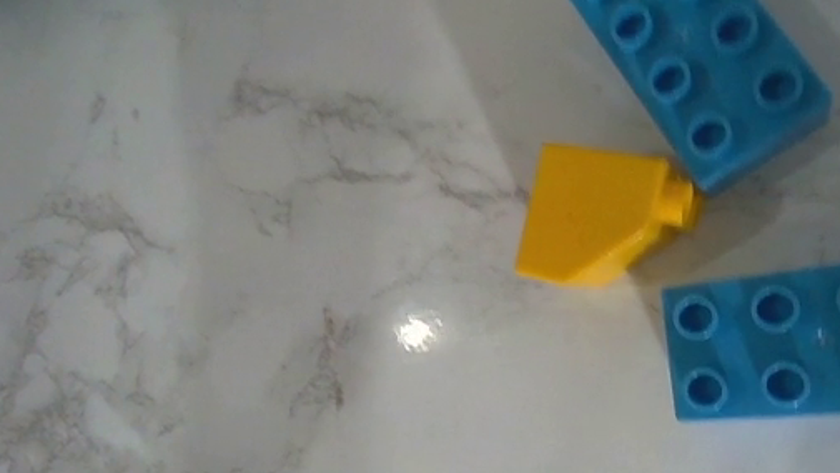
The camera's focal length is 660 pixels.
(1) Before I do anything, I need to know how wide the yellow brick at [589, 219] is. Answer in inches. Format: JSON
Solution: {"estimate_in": 1.6}
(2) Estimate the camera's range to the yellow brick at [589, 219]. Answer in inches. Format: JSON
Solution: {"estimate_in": 5.8}
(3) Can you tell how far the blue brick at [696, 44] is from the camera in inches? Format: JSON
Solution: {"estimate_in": 5.7}
